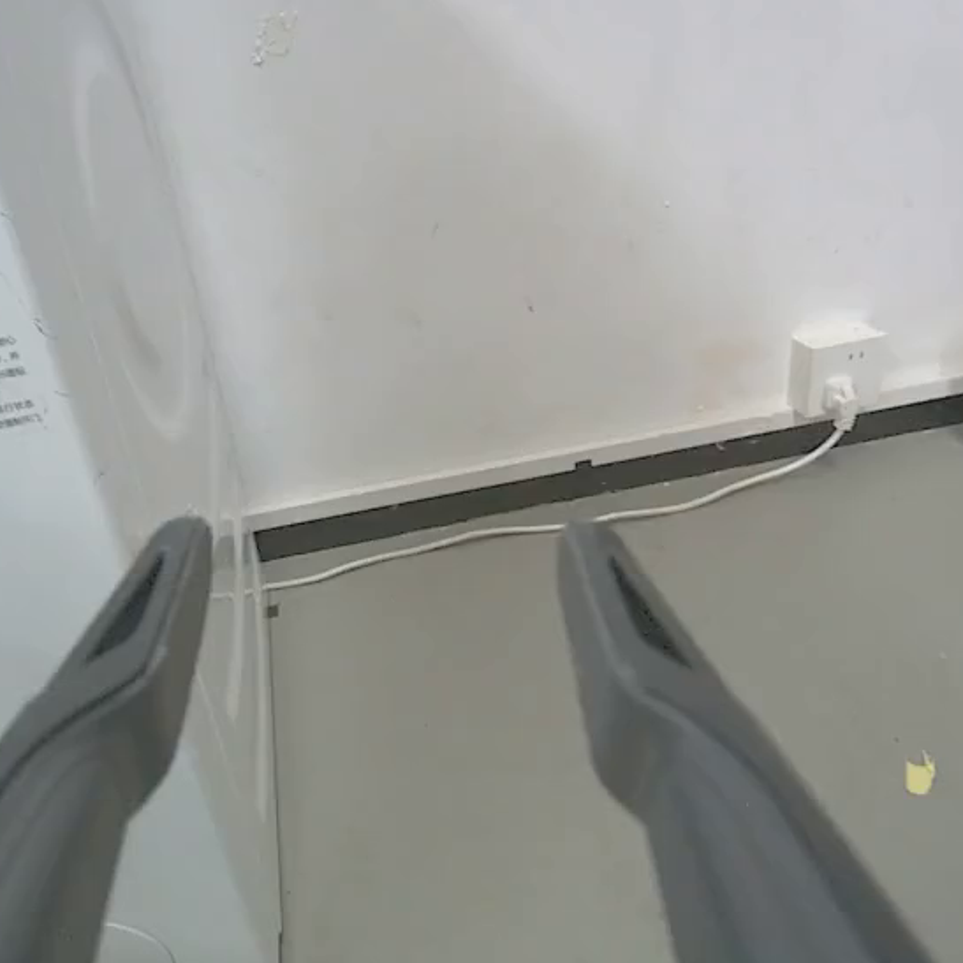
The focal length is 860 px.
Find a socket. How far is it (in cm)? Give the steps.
Position in the image: (833, 347)
Endpoints: (789, 369), (884, 369)
Size in the image = 884 − 789 = 95 px
Actual size ≈ 10.6 cm
Depth = focal length × actual size ÷ size in the image = 860 × 10.6 ÷ 95 = 96.0 cm
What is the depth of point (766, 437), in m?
1.006
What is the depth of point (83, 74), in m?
0.481
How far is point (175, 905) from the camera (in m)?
0.501
